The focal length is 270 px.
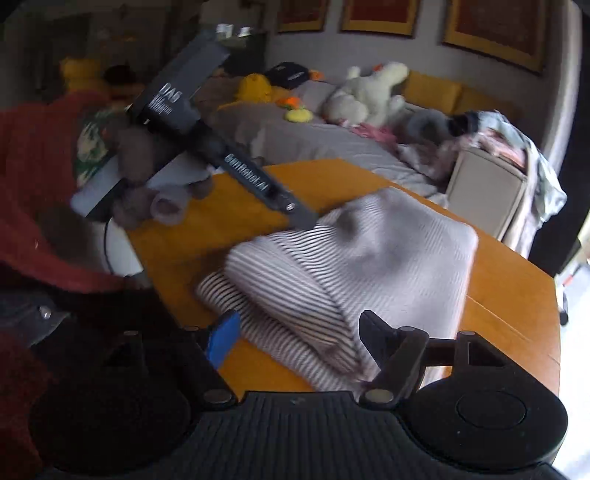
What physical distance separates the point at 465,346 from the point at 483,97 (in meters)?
1.729

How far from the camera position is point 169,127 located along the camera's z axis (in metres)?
0.150

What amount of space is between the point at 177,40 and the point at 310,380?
9.951ft

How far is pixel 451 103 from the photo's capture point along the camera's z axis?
1.254 m

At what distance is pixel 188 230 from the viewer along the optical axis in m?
0.267

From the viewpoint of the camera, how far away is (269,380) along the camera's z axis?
0.526 feet

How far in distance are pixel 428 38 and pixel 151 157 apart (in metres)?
1.883

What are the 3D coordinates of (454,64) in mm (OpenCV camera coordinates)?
(942, -1125, 1181)

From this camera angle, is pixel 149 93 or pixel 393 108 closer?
pixel 149 93

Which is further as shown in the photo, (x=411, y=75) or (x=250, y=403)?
(x=411, y=75)

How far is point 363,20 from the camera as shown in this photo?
1.403 meters

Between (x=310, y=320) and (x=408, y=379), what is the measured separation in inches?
3.94

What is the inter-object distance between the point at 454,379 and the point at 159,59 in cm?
286.5

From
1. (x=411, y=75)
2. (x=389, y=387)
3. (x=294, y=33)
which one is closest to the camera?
(x=389, y=387)

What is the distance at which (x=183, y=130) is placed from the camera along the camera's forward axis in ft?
0.498

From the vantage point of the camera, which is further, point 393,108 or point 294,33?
point 294,33

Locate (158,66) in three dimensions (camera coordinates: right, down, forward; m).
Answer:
(-1.264, -1.670, 1.851)

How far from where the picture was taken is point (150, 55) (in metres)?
1.809

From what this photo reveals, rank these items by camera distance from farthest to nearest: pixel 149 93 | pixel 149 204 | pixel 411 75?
pixel 411 75, pixel 149 204, pixel 149 93

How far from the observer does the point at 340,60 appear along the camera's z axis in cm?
162.3

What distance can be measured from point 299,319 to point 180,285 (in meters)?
0.107

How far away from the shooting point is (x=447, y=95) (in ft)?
4.139

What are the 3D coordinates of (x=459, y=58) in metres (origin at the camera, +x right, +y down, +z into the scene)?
(0.972, -1.161, 1.142)
